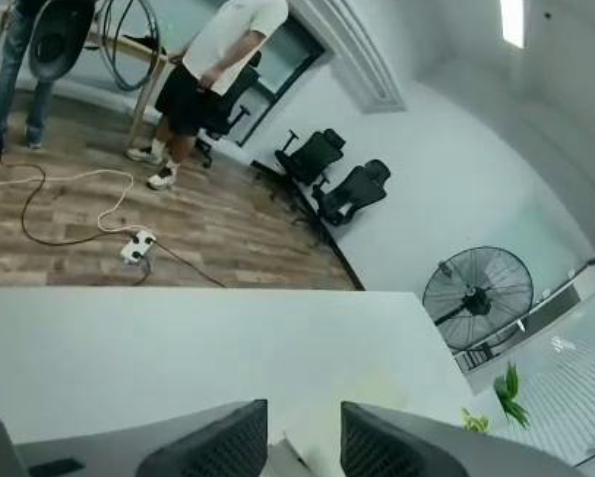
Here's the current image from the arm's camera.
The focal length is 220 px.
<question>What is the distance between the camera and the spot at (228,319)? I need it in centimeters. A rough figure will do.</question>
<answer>23 cm</answer>
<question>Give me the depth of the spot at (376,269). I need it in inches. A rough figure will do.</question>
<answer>101 in</answer>
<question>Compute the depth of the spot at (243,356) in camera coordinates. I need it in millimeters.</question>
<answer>208 mm</answer>
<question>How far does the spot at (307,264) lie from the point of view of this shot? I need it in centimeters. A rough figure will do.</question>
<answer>225 cm</answer>
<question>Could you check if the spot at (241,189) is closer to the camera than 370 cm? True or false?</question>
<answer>true</answer>
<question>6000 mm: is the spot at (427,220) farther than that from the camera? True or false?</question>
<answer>false</answer>
